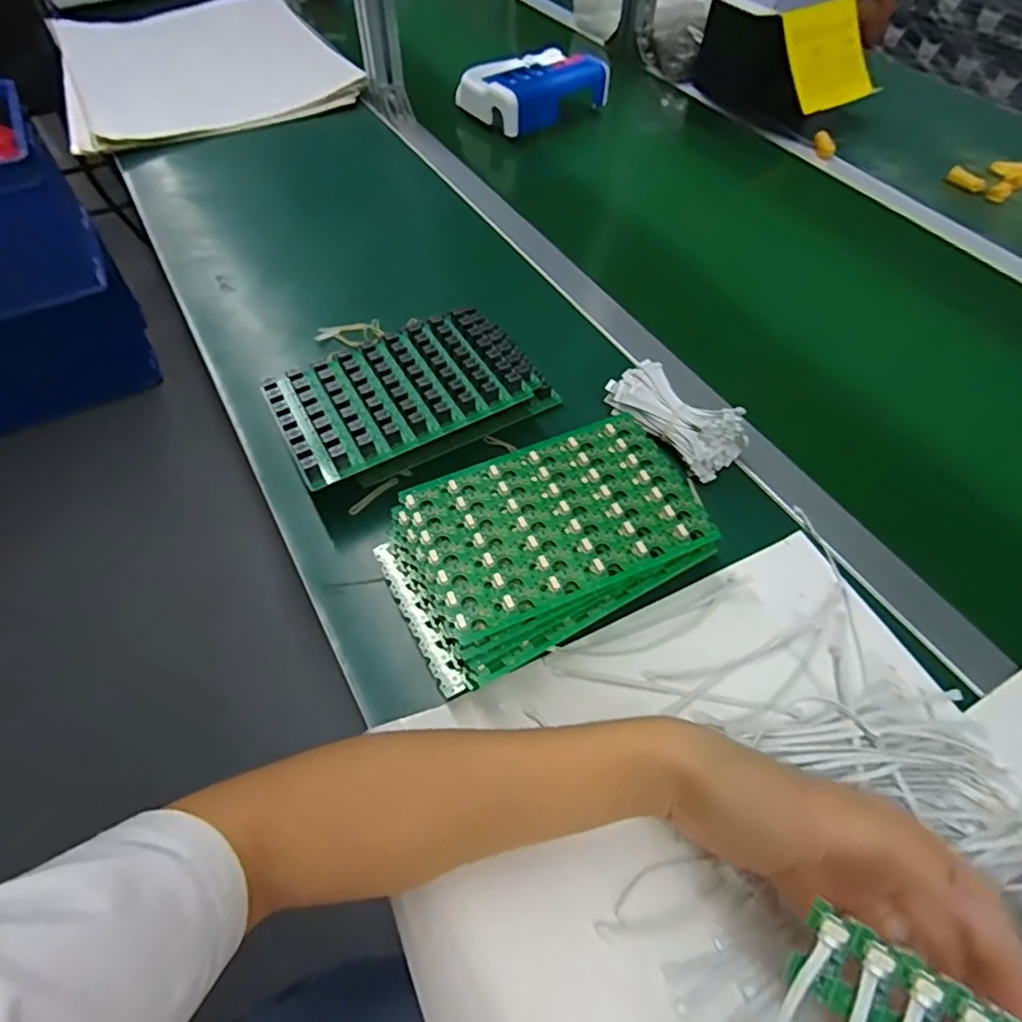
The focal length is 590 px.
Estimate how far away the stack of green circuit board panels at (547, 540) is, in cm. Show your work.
Endpoints: (402, 616), (687, 474)
True span: about 22.4 cm
Span in pixels = sqrt((687 - 402)^2 + (616 - 474)^2) = 318 px
Distance from the camera = focal length * true span / span in pixels = 590 * 22.4 / 318 = 41.6 cm
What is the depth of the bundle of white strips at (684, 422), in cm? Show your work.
Endpoints: (627, 369), (738, 457)
True span: about 11.7 cm
Span in pixels = sqrt((738 - 627)^2 + (457 - 369)^2) = 142 px
Distance from the camera = focal length * true span / span in pixels = 590 * 11.7 / 142 = 48.6 cm
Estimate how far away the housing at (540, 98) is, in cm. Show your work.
Endpoints: (456, 106), (609, 69)
True span: about 22.2 cm
Span in pixels = sqrt((609 - 456)^2 + (106 - 69)^2) = 157 px
Distance from the camera = focal length * true span / span in pixels = 590 * 22.2 / 157 = 83.4 cm
